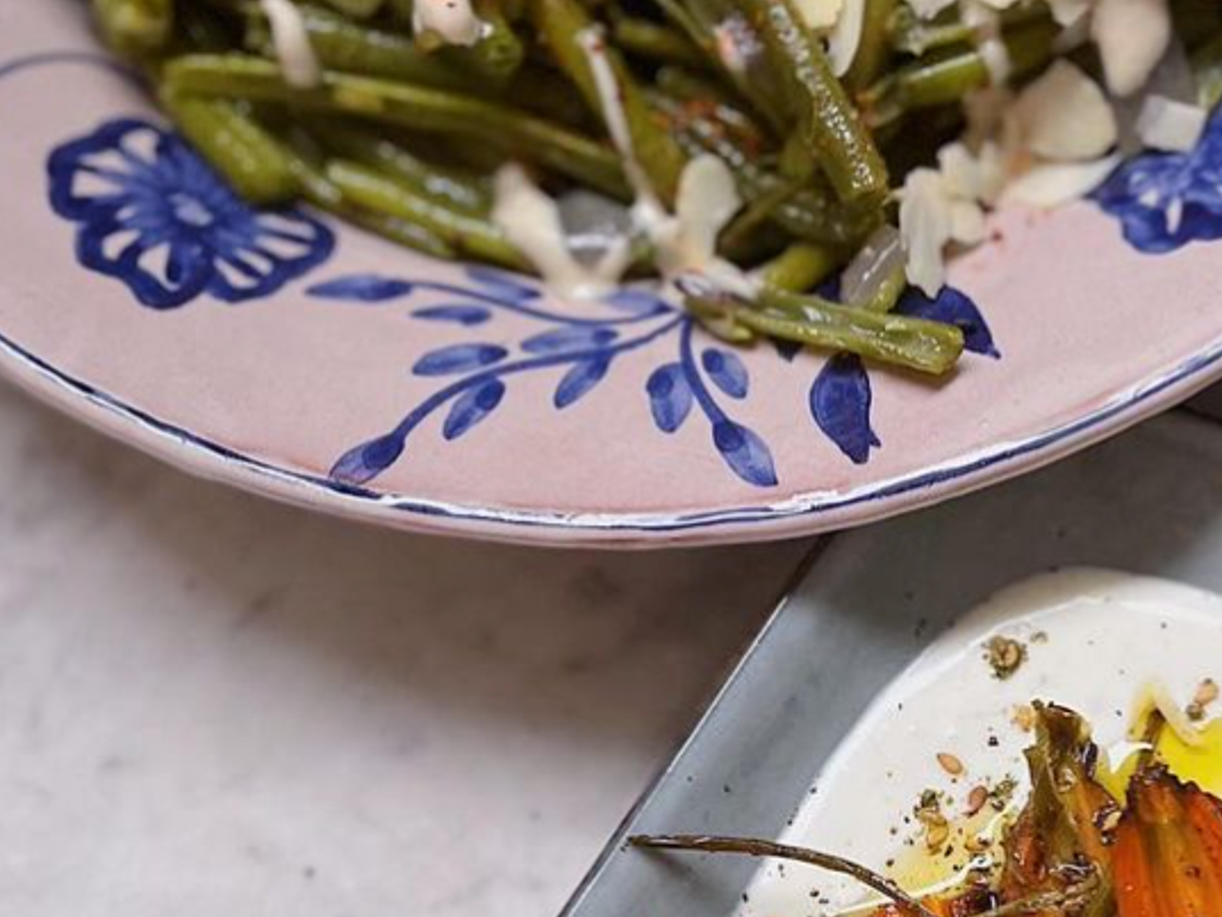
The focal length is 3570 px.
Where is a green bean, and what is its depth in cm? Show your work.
Pixel: (410, 114)
Edges: (169, 64), (624, 169)
Size in the image = √((624 - 169)² + (169 - 64)²) = 467 px
Actual size ≈ 6.4 cm
Distance from the camera = focal length × actual size / size in the image = 3570 × 6.4 / 467 = 48.9 cm
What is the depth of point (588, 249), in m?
0.491
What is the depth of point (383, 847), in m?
0.503
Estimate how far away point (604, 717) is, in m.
0.507
